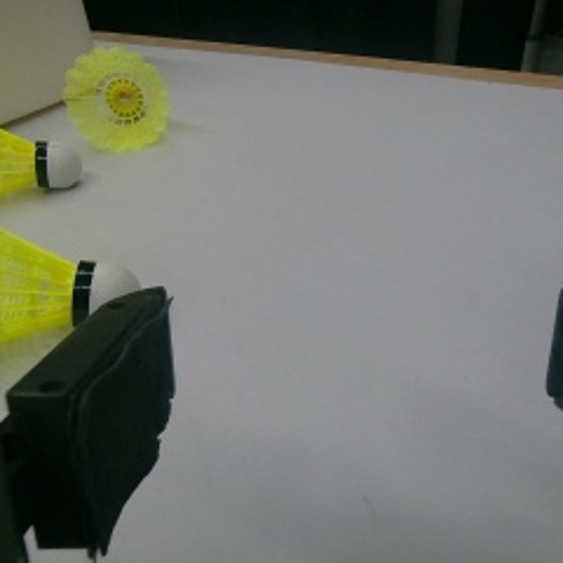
1. Would a 3.4 cm slot accommodate the yellow shuttlecock seen at (113, 95) widthwise?
a: Yes
b: No
b
